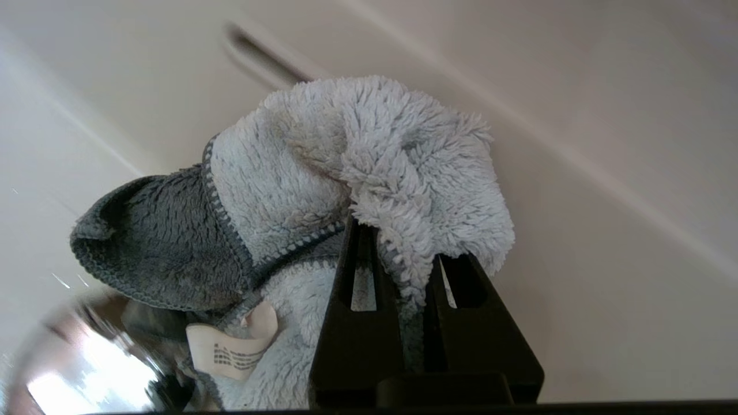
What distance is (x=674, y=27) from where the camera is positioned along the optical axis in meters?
0.124
